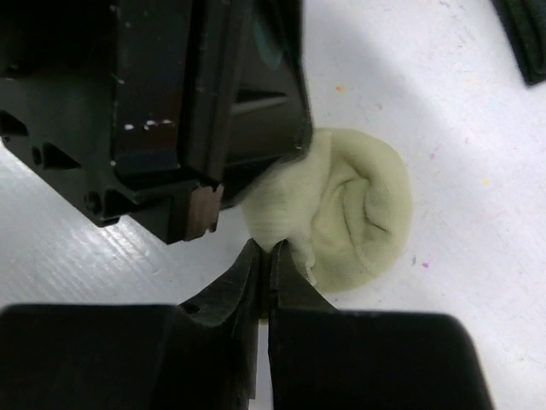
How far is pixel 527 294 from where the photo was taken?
0.175 m

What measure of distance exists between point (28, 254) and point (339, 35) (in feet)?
0.573

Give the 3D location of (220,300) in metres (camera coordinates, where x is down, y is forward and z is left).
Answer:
(0.023, 0.079, 0.014)

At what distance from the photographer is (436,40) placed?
0.171 metres

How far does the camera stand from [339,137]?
15.1 cm

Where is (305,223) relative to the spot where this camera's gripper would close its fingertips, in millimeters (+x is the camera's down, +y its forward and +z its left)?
(-10, -8, -16)

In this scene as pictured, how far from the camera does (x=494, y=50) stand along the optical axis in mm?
175

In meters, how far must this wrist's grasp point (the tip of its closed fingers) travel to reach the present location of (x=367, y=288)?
0.055

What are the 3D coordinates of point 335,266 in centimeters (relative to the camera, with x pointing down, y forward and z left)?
(3.0, 15.6, -2.6)

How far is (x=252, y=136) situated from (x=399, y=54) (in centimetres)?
11.2

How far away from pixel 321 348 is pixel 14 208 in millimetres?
164

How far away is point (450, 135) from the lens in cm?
17.1

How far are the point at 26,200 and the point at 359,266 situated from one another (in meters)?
0.150

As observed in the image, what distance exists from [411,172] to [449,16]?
0.278 feet

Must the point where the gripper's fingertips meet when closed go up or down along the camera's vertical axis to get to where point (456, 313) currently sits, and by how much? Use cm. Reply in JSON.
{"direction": "down", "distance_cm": 3.7}

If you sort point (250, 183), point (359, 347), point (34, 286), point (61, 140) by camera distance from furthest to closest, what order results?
point (34, 286) > point (250, 183) > point (61, 140) > point (359, 347)

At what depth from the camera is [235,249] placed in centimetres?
15.5

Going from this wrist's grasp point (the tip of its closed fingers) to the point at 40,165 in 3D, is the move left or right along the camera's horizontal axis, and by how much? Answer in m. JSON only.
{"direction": "left", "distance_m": 0.049}

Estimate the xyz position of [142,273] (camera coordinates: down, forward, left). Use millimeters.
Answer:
(32, 149, 61)

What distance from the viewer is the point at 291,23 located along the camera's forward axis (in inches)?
3.58

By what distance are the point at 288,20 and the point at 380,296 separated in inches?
5.10

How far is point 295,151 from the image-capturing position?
12.4cm

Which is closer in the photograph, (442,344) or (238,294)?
(442,344)

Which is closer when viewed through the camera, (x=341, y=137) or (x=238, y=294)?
(x=238, y=294)

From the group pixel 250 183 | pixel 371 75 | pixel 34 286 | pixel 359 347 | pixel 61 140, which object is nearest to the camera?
pixel 359 347

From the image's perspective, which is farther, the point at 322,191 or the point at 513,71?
the point at 513,71

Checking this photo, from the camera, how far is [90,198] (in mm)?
67
